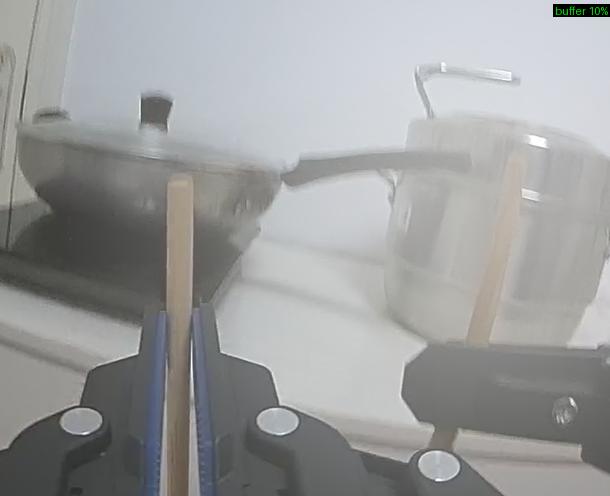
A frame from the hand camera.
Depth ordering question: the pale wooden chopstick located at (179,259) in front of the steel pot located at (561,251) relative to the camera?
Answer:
Yes.
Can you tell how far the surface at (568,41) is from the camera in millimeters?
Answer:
765
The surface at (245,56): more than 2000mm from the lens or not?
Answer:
No.
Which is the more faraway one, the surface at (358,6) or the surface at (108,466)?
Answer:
surface at (358,6)
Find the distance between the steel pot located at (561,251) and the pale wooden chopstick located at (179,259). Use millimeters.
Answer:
459
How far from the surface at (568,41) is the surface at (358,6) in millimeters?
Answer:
376
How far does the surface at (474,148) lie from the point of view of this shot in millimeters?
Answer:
491
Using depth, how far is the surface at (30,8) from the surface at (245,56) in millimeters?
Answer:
406
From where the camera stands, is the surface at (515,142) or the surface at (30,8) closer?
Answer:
surface at (515,142)
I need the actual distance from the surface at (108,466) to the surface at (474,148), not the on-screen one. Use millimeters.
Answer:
482
